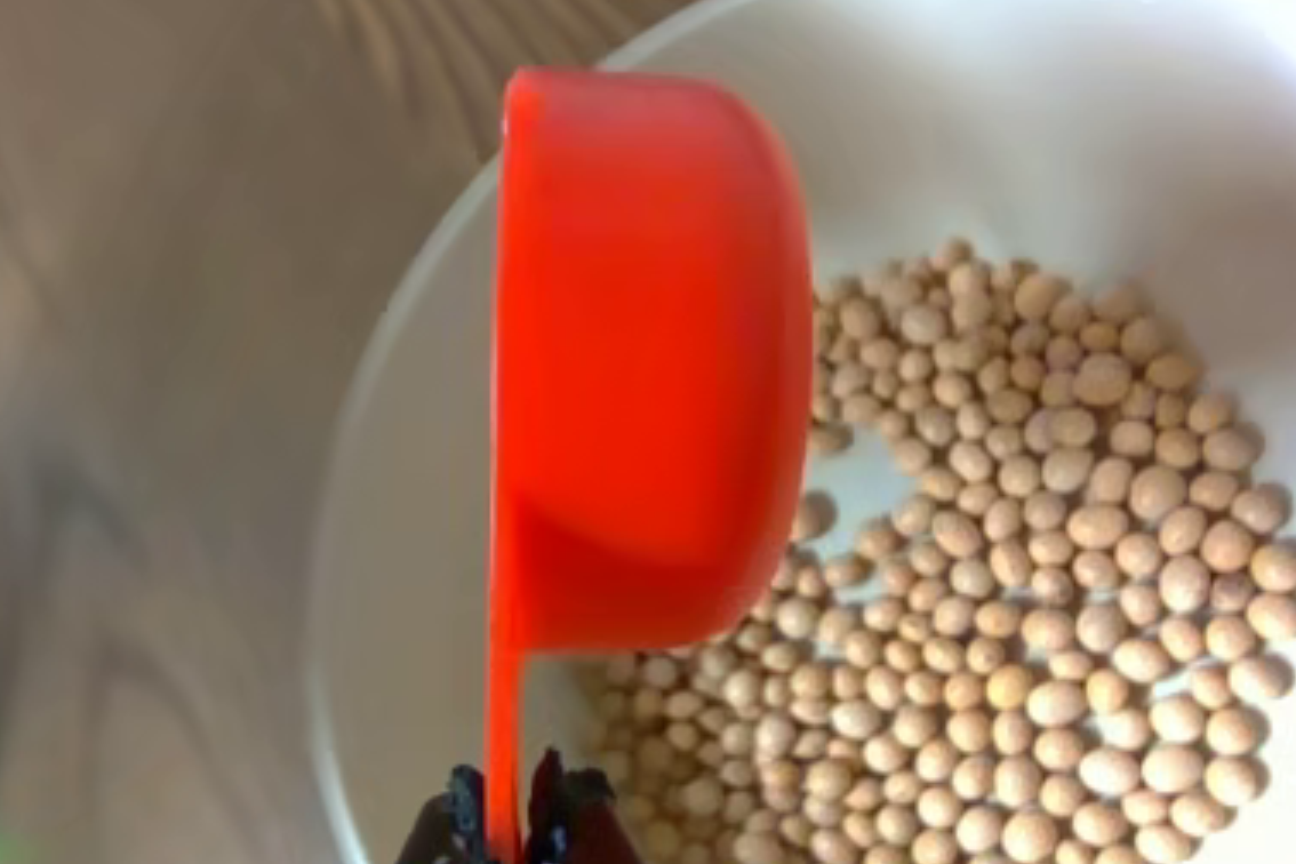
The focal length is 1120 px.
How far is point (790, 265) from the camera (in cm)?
10.1
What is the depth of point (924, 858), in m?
0.176
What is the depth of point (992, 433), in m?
0.188
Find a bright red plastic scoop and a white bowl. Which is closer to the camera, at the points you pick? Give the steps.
Bright red plastic scoop: pixel (653, 245), depth ≈ 9.9 cm
White bowl: pixel (1088, 94), depth ≈ 17.5 cm
Depths: 9.9 < 17.5
Closer: bright red plastic scoop
